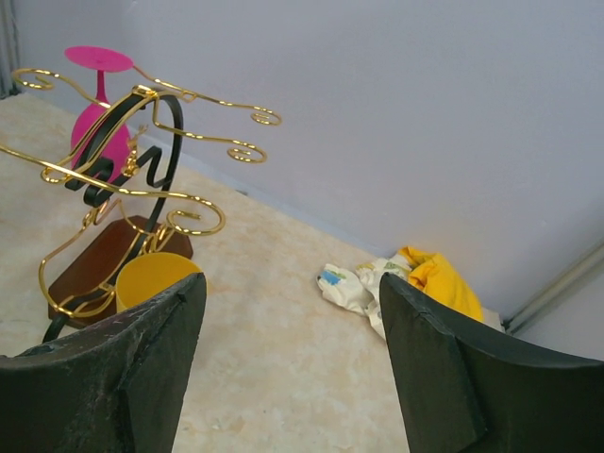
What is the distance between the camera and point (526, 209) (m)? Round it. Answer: 0.67 meters, roughly.
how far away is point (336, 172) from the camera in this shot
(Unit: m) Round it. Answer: Roughly 0.73 meters from the viewpoint.
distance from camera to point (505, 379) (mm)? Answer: I'd say 61 millimeters.
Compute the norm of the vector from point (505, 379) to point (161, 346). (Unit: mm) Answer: That's roughly 82 millimeters.
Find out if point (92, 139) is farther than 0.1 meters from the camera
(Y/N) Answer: Y
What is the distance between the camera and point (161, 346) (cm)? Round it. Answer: Its depth is about 10 centimeters.
